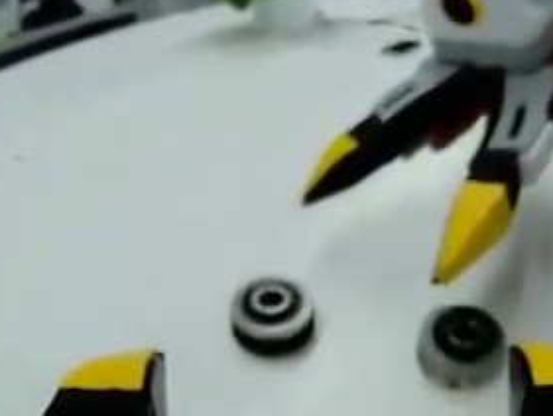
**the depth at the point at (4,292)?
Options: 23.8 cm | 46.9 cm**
23.8 cm

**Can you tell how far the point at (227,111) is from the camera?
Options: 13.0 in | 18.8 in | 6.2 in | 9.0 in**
18.8 in

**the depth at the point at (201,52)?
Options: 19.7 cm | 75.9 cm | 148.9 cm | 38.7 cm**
75.9 cm

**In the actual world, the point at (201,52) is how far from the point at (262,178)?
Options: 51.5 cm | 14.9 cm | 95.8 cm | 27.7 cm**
51.5 cm

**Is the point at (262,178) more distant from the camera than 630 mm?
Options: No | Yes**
No

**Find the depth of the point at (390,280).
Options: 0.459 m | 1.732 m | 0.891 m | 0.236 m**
0.236 m

